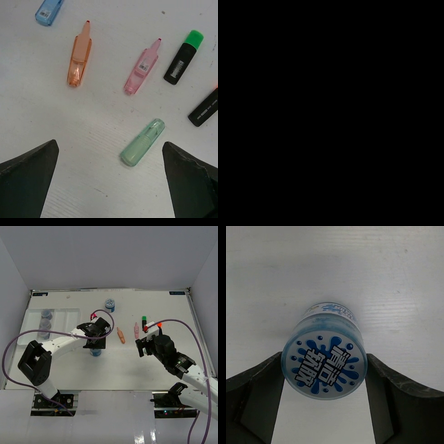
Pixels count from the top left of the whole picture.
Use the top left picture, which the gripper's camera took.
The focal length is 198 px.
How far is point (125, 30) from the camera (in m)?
0.34
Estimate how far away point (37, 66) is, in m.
0.31
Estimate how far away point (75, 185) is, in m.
0.28
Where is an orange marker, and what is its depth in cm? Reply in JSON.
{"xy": [80, 55], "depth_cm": 30.6}
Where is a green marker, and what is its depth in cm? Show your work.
Location: (142, 142)
Endpoints: (124, 163), (163, 122)
Apparent size = √((163 - 124)² + (163 - 122)²) = 57 px
True size ≈ 8.7 cm
Distance = focal length · true size / apparent size = 198 · 8.7 / 57 = 30.2 cm
